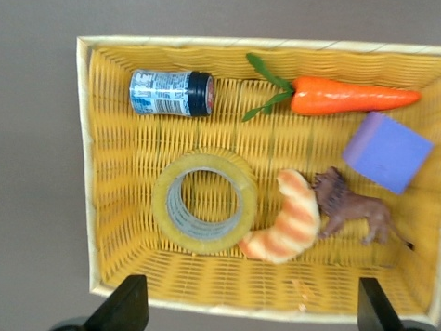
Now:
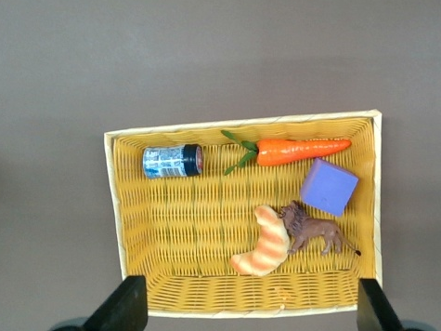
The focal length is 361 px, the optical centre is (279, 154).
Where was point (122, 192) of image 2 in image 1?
[97, 129]
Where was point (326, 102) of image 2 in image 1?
[393, 37]
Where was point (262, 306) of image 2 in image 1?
[274, 303]
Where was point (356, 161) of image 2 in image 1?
[427, 122]
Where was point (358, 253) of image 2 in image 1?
[411, 247]
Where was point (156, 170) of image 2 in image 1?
[148, 101]
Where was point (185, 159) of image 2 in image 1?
[190, 90]
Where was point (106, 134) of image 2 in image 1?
[80, 39]
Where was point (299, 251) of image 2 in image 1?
[330, 236]
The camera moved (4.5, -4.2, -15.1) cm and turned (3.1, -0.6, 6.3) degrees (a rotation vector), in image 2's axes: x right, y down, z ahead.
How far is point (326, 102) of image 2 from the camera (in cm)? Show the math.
Match in image 1: (393, 37)
Lens distortion: small
Without the rotation = (393, 37) rotated by (-3.1, 0.6, -6.3) degrees = (383, 46)
Disparity in x = 383 - 326 = 57 px
Pixels from centre = 383 - 279 = 104 px
Depth = (focal length * move right - pixels from centre * move ahead) / disparity = (361 * 4.5 - 104 * (-15.1)) / 57 = (1624.5 - (-1570.4)) / 57 = 3194.9 / 57 = 56.1 cm
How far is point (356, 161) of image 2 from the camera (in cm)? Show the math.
Match in image 1: (427, 122)
Lens distortion: small
Without the rotation = (427, 122) rotated by (-3.1, 0.6, -6.3) degrees = (427, 125)
Disparity in x = 427 - 356 = 71 px
Pixels from centre = 427 - 279 = 148 px
Depth = (focal length * move right - pixels from centre * move ahead) / disparity = (361 * 4.5 - 148 * (-15.1)) / 71 = (1624.5 - (-2234.8)) / 71 = 3859.3 / 71 = 54.4 cm
